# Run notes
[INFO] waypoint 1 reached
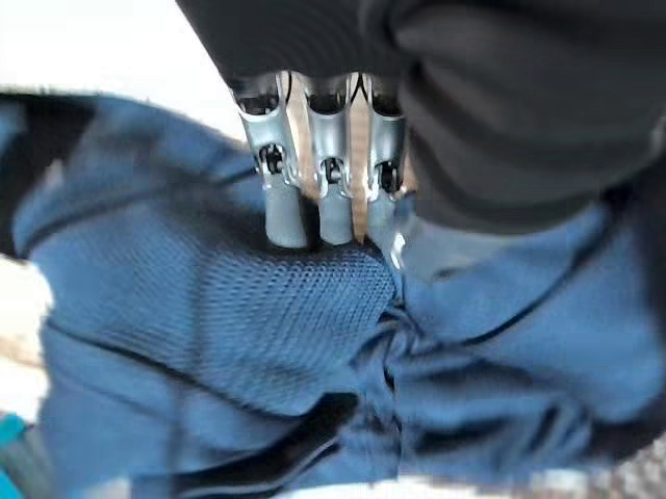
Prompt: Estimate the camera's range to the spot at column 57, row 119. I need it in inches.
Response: 6.3 inches

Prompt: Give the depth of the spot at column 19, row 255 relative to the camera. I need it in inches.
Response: 6.4 inches

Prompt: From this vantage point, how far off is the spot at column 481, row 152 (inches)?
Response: 2.4 inches

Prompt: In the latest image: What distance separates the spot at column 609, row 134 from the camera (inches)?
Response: 2.1 inches

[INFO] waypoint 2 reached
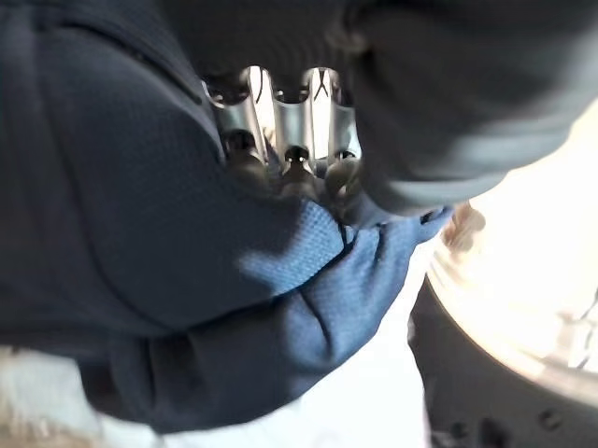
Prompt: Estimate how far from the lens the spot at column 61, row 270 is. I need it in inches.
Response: 4.0 inches

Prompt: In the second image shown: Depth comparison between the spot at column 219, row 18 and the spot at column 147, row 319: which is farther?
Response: the spot at column 147, row 319

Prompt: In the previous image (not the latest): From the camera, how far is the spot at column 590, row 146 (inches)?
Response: 2.2 inches

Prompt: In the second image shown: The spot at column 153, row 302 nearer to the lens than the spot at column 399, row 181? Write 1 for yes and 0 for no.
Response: 0

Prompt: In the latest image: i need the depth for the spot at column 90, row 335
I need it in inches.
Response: 4.5 inches

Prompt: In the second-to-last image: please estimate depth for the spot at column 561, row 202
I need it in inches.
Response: 2.9 inches

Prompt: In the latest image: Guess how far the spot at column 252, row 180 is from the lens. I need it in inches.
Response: 3.8 inches

